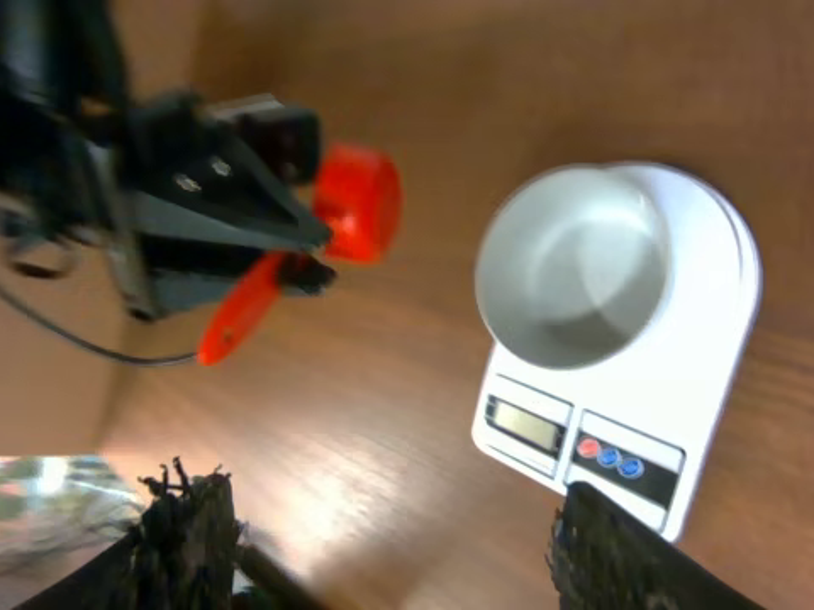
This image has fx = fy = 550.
How far in front of the end effector tip, along its axis, is the scale at (604, 422) (centimetres)? Round it. Say it as you would aloud.
Twenty-two centimetres.
need to line the fingers up with the scale at (604, 422), which way, left or right?
Right.
